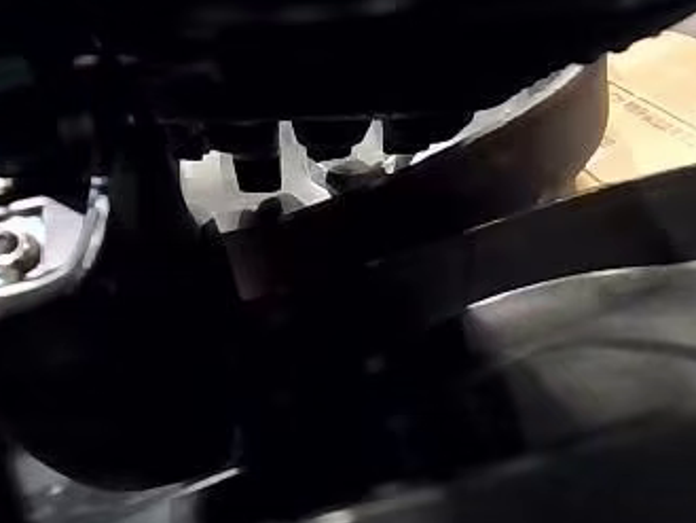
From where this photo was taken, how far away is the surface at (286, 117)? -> Looks like 2.8in.
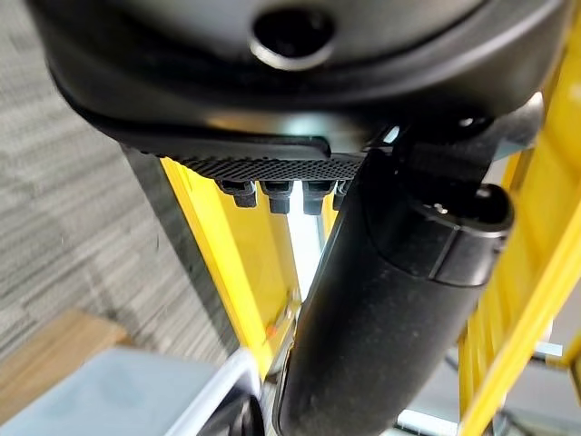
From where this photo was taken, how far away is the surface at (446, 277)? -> Looks like 2.3in.
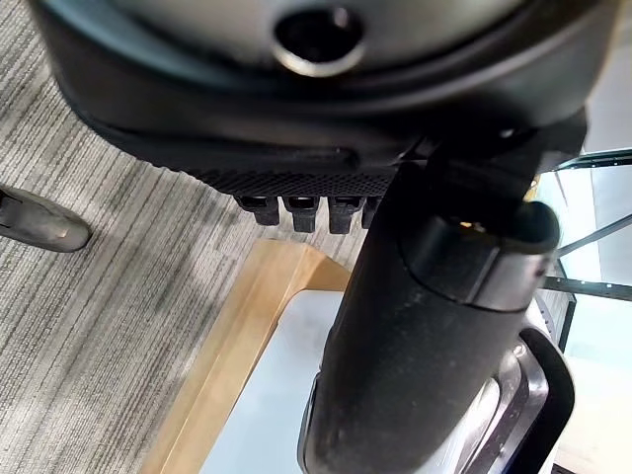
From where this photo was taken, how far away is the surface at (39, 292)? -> Looks like 16.0in.
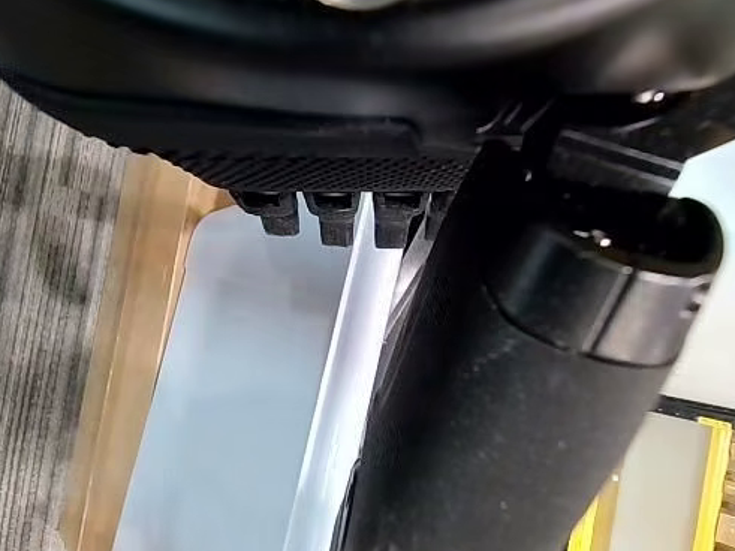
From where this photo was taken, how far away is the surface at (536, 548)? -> Looks like 3.0in.
